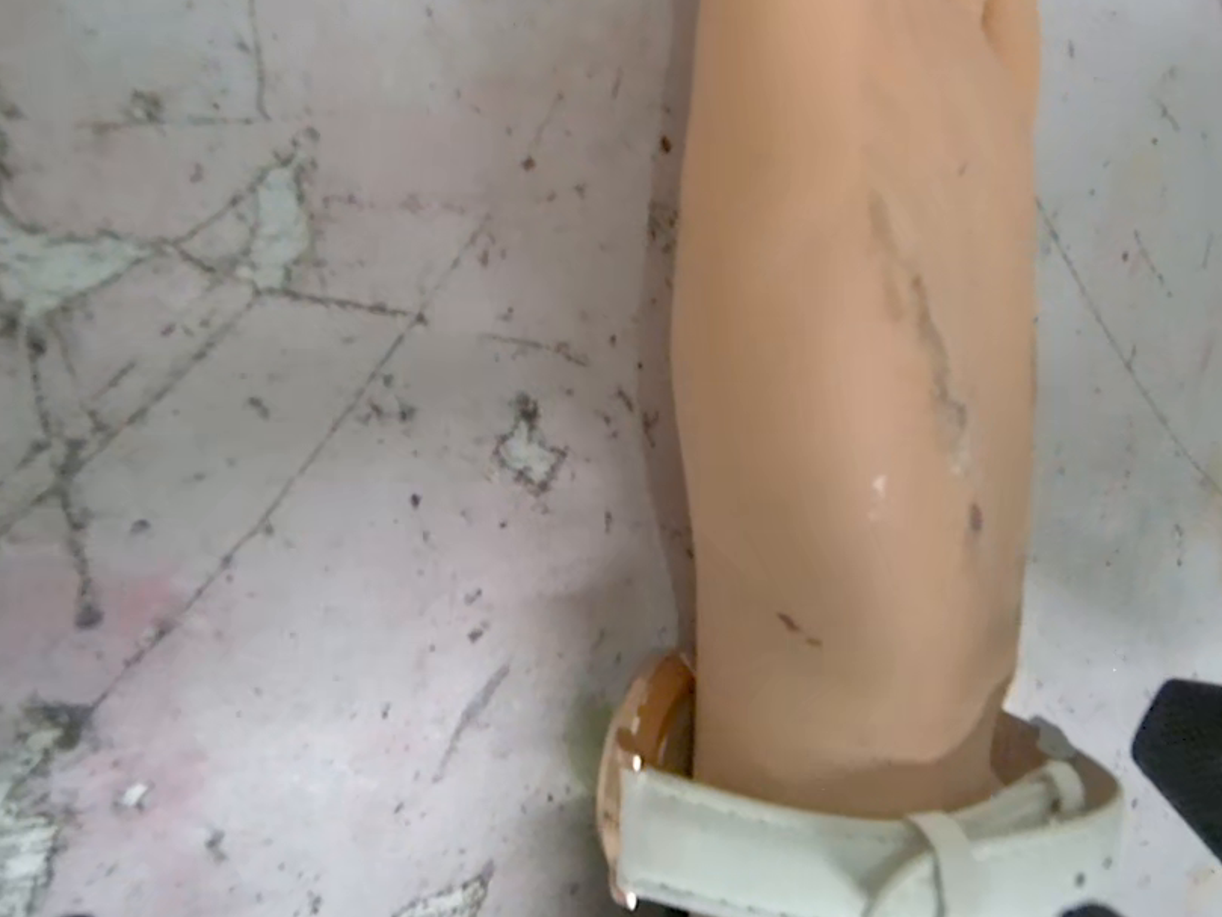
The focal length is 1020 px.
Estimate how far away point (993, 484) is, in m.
0.134
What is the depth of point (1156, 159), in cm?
21.6
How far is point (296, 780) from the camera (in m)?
0.133
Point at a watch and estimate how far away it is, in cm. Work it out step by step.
Position in the image: (931, 884)
Edges: (598, 773), (1110, 873)
Span in the image = √((1110 - 598)² + (873 - 773)²) = 522 px
Physical span ≈ 6.6 cm
Distance from the camera = focal length · physical span / span in the image = 1020 · 6.6 / 522 = 12.9 cm
